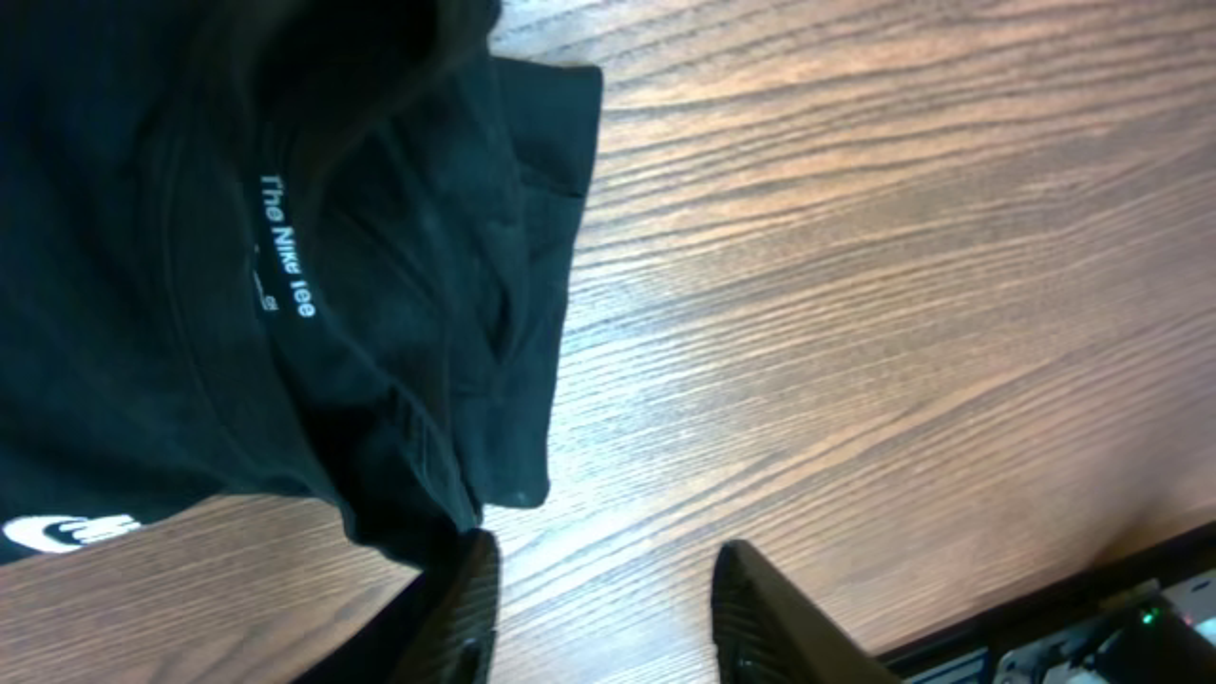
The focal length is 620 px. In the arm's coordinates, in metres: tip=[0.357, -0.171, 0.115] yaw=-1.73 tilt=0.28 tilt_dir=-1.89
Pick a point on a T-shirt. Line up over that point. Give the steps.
T-shirt: pixel (297, 177)
Spot straight below the gripper: (510, 288)
Offset right in the image: about -0.052 m
Offset up in the image: about 0.037 m
Image right, in the arm's axes = (cos(yaw), sin(yaw)) = (cos(-1.73), sin(-1.73)) = (-0.159, -0.987)
Image up, in the arm's axes = (-sin(yaw), cos(yaw)) = (0.987, -0.159)
Move = offset right * image right + offset up * image up = -0.052 * (-0.159, -0.987) + 0.037 * (0.987, -0.159) = (0.045, 0.045) m
Target = tip + move = (0.357, -0.171) + (0.045, 0.045) = (0.402, -0.126) m
Distance to move = sqrt(0.045^2 + 0.045^2) = 0.064 m
Lined up before moving (within 0.02 m)? 0.064 >= 0.02, so no
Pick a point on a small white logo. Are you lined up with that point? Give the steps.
Small white logo: pixel (31, 531)
Spot straight below the gripper: (510, 288)
Offset right in the image: about -0.137 m
Offset up in the image: about -0.051 m
Image right, in the arm's axes = (cos(yaw), sin(yaw)) = (cos(-1.73), sin(-1.73)) = (-0.159, -0.987)
Image up, in the arm's axes = (-sin(yaw), cos(yaw)) = (0.987, -0.159)
Move = offset right * image right + offset up * image up = -0.137 * (-0.159, -0.987) + (-0.051) * (0.987, -0.159) = (-0.029, 0.143) m
Target = tip + move = (0.357, -0.171) + (-0.029, 0.143) = (0.328, -0.028) m
Distance to move = sqrt((-0.029)^2 + 0.143^2) = 0.146 m
Lined up (within 0.02 m)? 0.146 >= 0.02, so no
